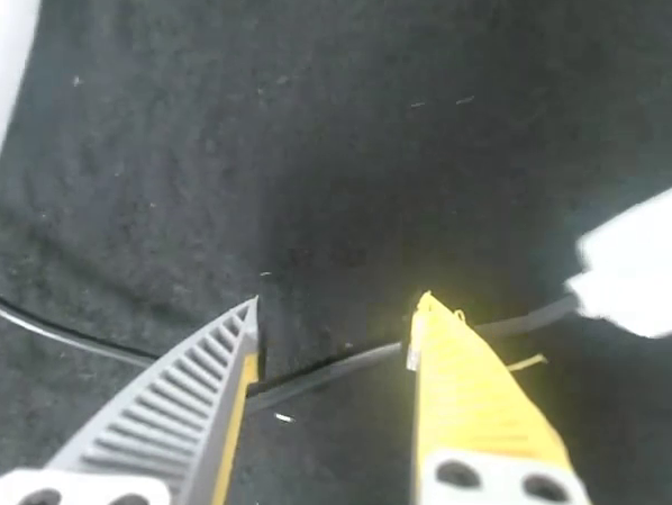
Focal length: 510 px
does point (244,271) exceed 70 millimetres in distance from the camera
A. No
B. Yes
B
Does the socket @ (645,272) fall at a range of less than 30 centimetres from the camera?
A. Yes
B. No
A
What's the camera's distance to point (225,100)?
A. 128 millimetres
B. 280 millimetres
A
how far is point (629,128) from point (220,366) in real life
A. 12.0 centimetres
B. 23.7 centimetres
A
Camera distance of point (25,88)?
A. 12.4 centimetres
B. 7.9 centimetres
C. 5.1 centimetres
A
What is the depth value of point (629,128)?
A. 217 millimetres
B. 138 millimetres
B
